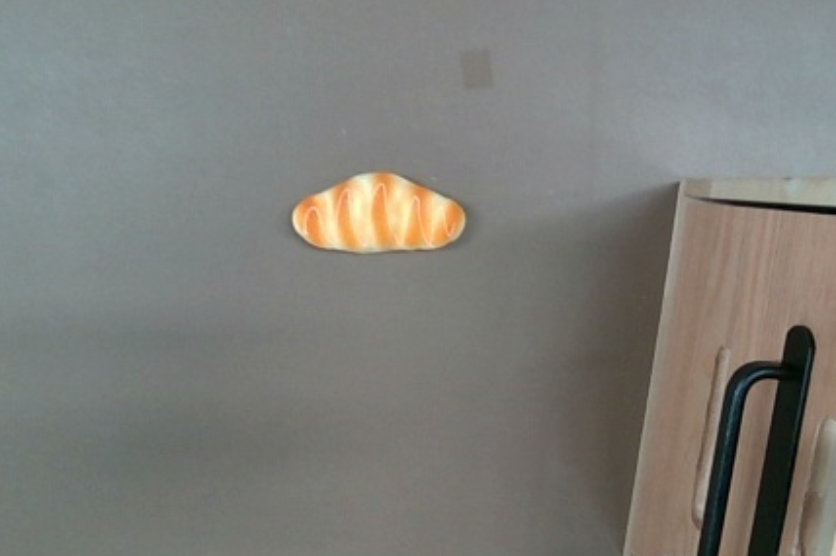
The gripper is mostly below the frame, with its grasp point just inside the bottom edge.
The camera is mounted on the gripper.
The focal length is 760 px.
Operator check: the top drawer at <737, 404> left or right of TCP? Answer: right
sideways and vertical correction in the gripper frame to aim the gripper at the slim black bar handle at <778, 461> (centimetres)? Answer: 16.5 right / 6.8 down
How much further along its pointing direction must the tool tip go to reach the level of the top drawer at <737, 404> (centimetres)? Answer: 21.3
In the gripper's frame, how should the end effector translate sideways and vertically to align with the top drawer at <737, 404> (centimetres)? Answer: 14.2 right / 3.8 down
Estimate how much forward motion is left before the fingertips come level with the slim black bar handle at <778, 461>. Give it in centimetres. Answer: 21.2
